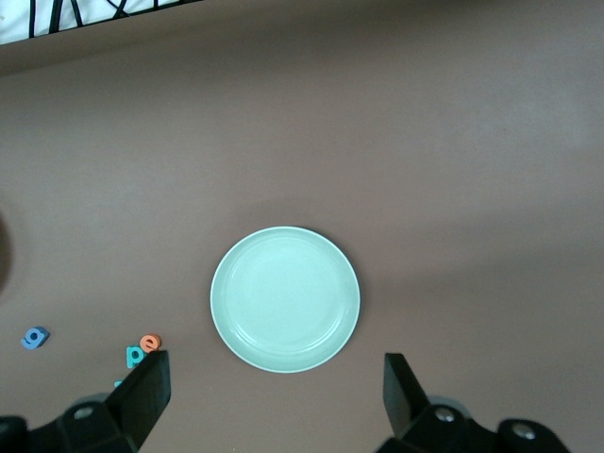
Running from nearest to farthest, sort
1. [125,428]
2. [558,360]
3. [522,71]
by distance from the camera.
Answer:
[125,428]
[522,71]
[558,360]

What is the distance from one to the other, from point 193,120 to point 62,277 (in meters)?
0.293

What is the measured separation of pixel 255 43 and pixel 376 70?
164 mm

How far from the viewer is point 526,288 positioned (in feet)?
1.642

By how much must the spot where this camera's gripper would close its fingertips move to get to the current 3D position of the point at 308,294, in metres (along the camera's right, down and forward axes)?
(0.016, 0.032, 0.339)

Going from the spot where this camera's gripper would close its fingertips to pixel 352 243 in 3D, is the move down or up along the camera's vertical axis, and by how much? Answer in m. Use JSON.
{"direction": "up", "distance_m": 0.038}

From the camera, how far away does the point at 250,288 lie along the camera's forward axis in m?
0.503

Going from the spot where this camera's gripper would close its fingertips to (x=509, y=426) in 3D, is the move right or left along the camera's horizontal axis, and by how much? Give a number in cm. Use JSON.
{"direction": "right", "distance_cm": 6.7}

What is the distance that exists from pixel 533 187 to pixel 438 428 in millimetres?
489

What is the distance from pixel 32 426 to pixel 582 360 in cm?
79.9

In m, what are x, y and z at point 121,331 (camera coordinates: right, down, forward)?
(-0.263, 0.149, 0.520)

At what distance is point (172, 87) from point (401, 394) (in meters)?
0.491

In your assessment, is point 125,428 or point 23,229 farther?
point 23,229

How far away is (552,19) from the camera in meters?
0.470

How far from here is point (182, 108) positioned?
1.613 ft

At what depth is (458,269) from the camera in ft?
1.642

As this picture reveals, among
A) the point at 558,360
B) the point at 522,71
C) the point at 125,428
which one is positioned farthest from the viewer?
the point at 558,360

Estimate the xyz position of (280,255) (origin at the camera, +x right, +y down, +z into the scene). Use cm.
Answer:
(-3.2, 3.7, 49.8)

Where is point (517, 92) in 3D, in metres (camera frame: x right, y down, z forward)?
(0.282, -0.179, 0.479)

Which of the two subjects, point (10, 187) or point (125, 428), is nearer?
point (125, 428)

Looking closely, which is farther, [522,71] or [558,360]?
[558,360]

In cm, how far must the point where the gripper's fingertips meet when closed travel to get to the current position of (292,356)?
36.2

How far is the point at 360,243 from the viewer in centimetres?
50.1

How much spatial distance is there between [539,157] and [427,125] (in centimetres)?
15.6

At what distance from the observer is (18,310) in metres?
0.522

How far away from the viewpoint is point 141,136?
0.496 meters

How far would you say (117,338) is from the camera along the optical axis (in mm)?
521
